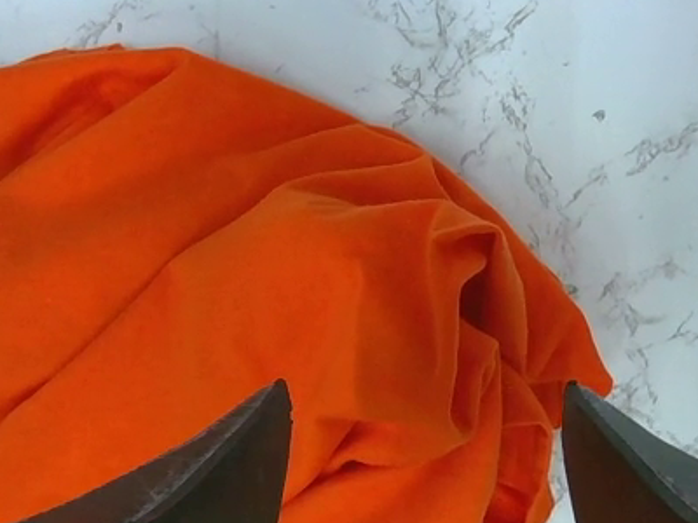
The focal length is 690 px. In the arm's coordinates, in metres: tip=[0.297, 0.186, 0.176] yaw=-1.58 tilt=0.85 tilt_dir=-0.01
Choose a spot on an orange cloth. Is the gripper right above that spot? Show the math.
Orange cloth: pixel (128, 236)
Where the gripper would land: (428, 364)
Offset right in the image ≈ -0.119 m
Offset up in the image ≈ 0.049 m
Image right, in the arm's axes = (cos(yaw), sin(yaw)) = (cos(-1.58), sin(-1.58)) = (-0.009, -1.000)
Image up, in the arm's axes = (-sin(yaw), cos(yaw)) = (1.000, -0.009)
Move = offset right * image right + offset up * image up = -0.119 * (-0.009, -1.000) + 0.049 * (1.000, -0.009) = (0.050, 0.119) m
Goal = tip + move = (0.297, 0.186) + (0.050, 0.119) = (0.347, 0.305) m
Distance to move = sqrt(0.050^2 + 0.119^2) = 0.129 m
Lined up (within 0.02 m)? 0.129 >= 0.02, so no
